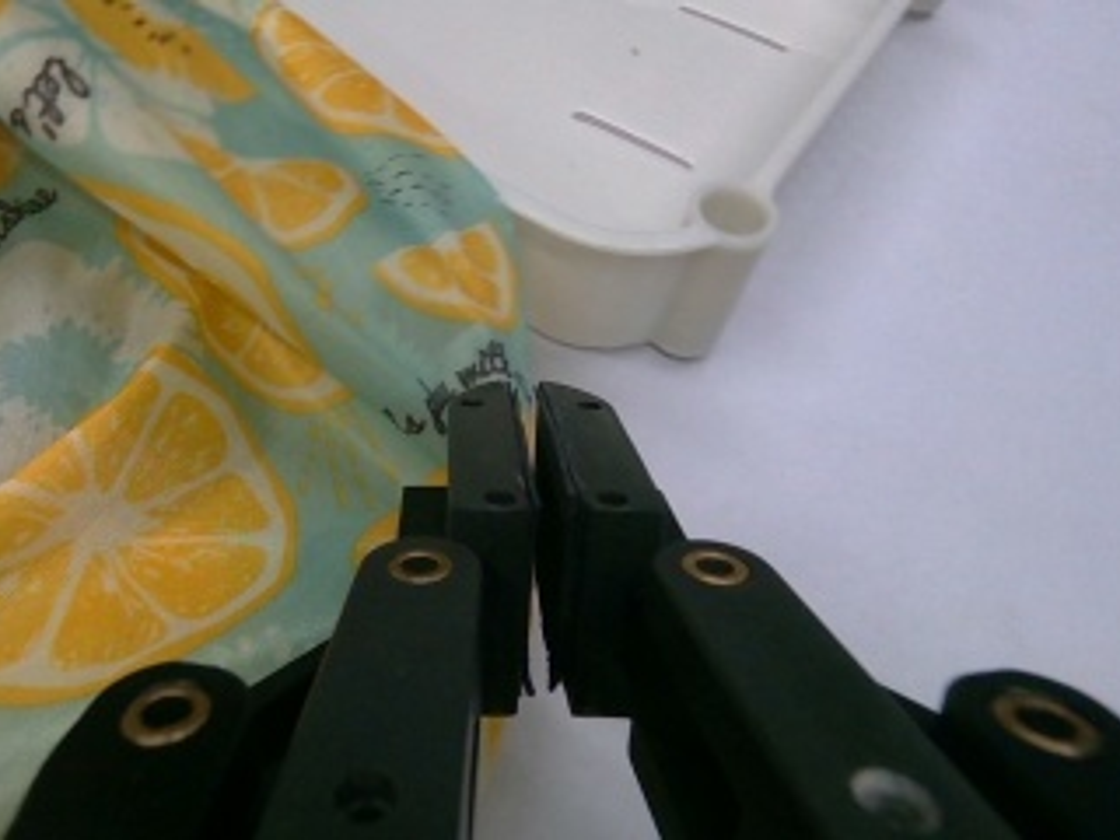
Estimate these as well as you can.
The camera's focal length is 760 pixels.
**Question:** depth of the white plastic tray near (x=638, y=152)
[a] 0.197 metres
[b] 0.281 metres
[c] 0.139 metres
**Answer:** [a] 0.197 metres

